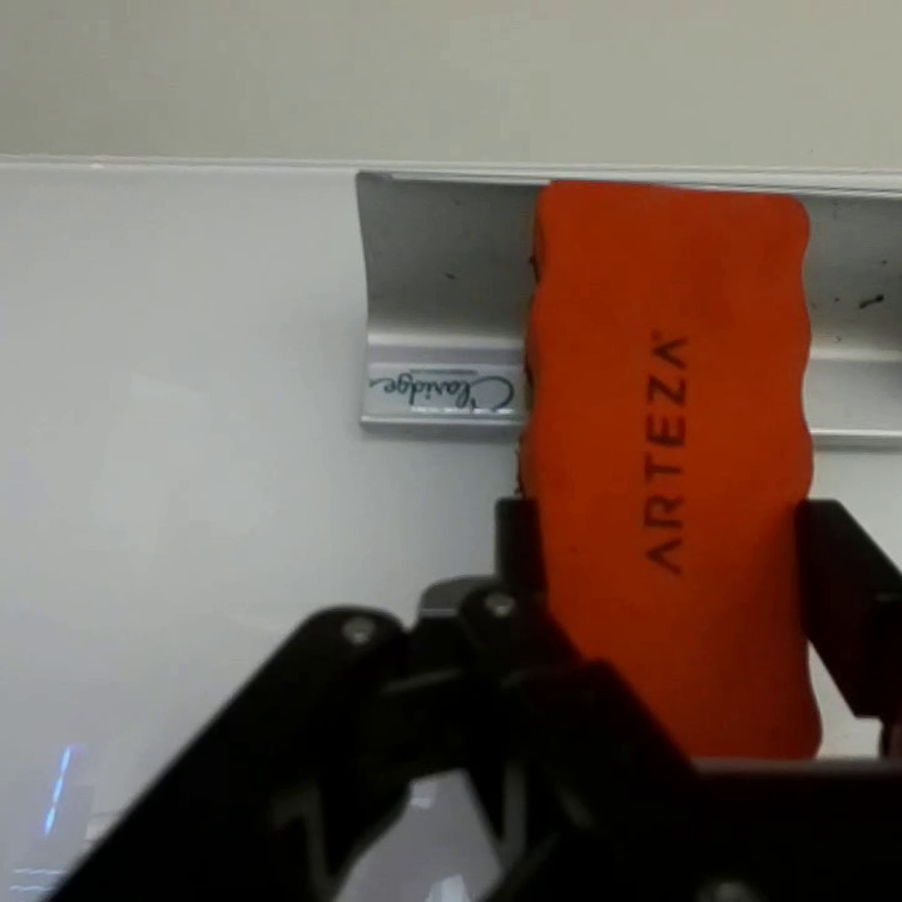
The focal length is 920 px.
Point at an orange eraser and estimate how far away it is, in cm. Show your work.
Location: (672, 377)
Edge pixels: (521, 474), (810, 468)
Apparent span = sqrt((810 - 521)**2 + (474 - 468)**2) = 289 px
True span ~ 5.2 cm
Distance from the camera = focal length * true span / apparent span = 920 * 5.2 / 289 = 16.6 cm
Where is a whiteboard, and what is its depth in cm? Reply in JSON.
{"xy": [3, 501], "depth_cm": 22.2}
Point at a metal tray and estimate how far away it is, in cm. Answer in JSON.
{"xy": [440, 264], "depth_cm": 21.6}
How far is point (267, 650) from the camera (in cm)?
21.1
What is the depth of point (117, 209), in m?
0.26
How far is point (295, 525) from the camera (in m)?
0.22
